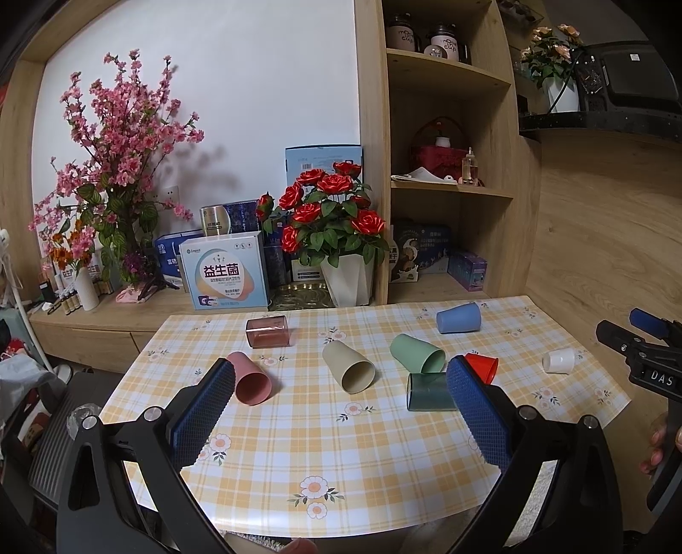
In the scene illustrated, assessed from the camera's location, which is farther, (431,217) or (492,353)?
(431,217)

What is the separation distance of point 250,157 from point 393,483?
1069 mm

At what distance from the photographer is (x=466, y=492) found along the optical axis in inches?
9.82

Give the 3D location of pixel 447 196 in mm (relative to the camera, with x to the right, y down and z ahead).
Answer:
(447, -357, 976)

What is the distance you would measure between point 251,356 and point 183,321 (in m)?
0.31

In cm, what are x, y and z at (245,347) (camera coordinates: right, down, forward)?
(-22.6, 15.4, 59.5)

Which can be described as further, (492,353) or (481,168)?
(481,168)

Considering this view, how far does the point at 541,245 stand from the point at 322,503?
915 mm

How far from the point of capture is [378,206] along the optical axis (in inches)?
27.21

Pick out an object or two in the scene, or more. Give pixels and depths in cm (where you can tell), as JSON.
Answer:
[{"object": "beige cup", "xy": [350, 368]}, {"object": "rose pot", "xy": [348, 281], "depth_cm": 73.8}, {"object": "small white cup", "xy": [559, 360], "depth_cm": 40.7}, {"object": "clear brownish cup", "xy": [268, 331]}, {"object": "pink cup", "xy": [252, 379]}, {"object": "white box", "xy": [225, 277], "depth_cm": 78.1}]

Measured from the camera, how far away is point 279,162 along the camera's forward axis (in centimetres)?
91.5

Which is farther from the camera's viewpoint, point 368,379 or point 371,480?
point 368,379

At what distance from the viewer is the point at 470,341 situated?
581mm

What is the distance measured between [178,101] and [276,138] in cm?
49.9

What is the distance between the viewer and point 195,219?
0.97 m

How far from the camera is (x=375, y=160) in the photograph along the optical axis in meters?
0.68

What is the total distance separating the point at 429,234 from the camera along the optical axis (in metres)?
0.97

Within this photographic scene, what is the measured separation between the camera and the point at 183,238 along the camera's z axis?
2.985ft
